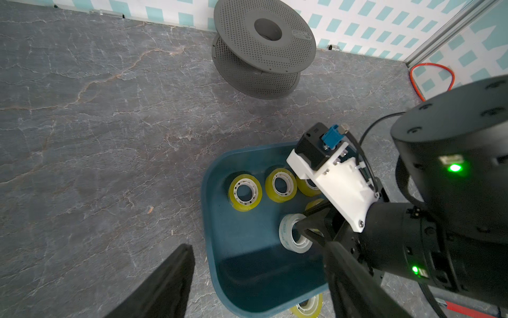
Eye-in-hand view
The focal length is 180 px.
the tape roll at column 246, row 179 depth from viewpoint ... 26 cm
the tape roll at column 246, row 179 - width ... 5 cm
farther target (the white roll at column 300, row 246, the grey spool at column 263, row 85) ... the grey spool
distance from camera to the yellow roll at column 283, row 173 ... 29 cm
